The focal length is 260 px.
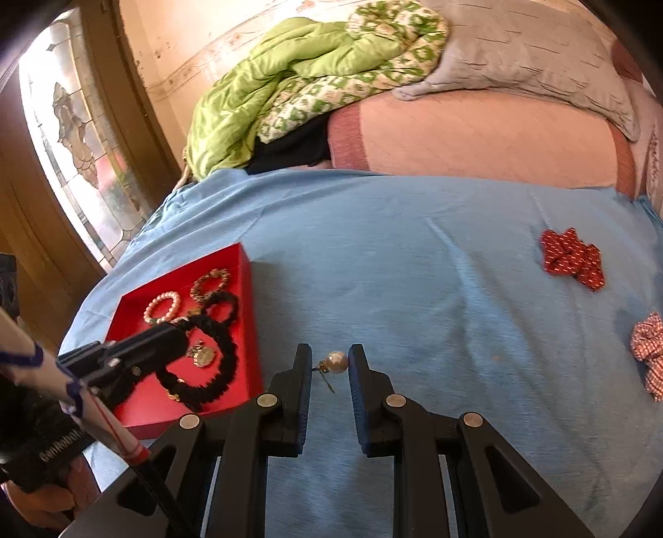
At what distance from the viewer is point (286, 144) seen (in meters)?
0.578

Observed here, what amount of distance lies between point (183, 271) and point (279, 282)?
15.8cm

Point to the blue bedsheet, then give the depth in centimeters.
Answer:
[414,269], 26.7 centimeters

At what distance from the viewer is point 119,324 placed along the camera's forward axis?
0.956ft

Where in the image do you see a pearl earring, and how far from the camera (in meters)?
(337, 362), 0.118 meters

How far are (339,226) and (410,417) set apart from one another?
0.323m

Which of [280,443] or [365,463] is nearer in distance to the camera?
[280,443]

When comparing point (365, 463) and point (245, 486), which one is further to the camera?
point (365, 463)

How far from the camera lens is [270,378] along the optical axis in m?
0.214

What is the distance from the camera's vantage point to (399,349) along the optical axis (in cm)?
20.5

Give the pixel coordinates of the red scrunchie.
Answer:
(574,259)

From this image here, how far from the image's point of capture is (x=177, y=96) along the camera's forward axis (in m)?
0.778

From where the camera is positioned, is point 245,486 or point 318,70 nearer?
point 245,486

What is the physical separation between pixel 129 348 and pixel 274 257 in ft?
0.845

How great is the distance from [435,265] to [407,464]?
24.3 centimetres

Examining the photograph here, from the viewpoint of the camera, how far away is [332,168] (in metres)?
0.597

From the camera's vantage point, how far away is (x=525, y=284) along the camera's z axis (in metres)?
0.208

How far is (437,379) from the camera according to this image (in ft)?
0.577

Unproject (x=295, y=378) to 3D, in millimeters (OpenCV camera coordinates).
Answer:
(-12, 35, 91)

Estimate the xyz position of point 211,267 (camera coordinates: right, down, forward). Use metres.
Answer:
(-0.167, -0.025, 0.340)
